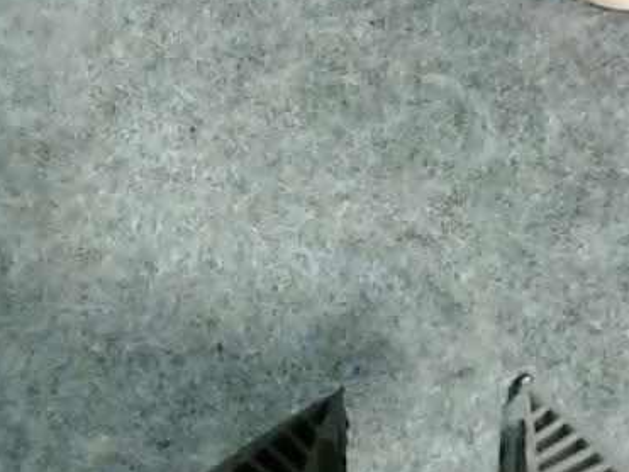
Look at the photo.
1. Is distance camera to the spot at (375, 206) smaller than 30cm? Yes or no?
Yes
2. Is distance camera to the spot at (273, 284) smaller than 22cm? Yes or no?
Yes
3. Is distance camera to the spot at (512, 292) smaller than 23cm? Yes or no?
Yes
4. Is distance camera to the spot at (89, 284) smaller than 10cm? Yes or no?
No
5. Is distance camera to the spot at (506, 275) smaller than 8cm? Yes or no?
No
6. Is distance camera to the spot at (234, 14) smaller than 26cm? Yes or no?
Yes
